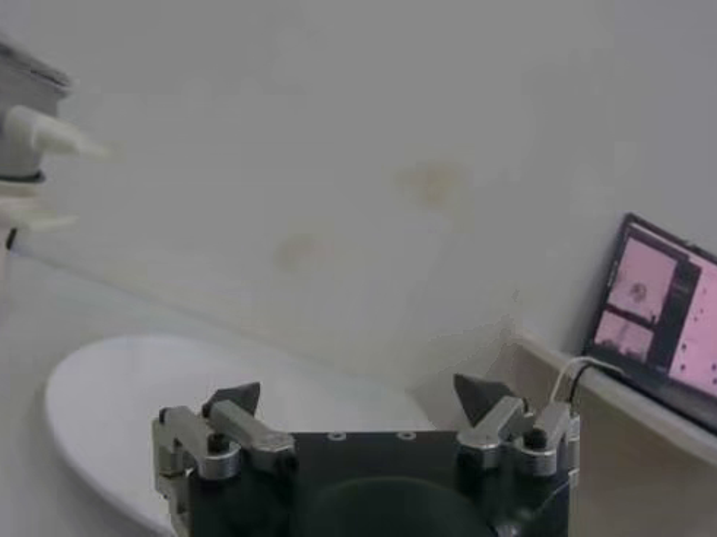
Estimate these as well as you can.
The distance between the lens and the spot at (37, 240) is 24.7 inches.
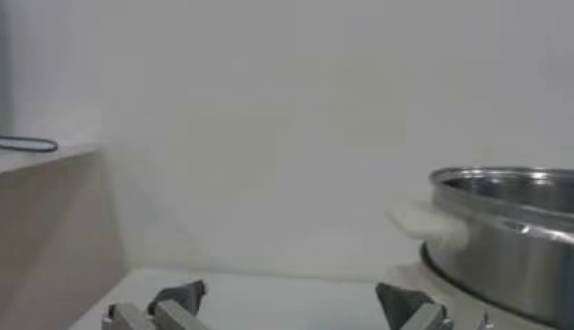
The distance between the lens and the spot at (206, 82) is 28.2 inches.
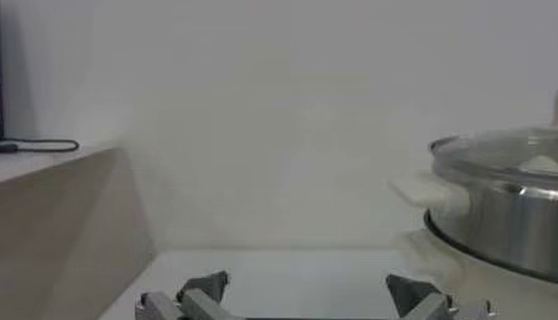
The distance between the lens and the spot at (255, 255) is 27.0 inches.
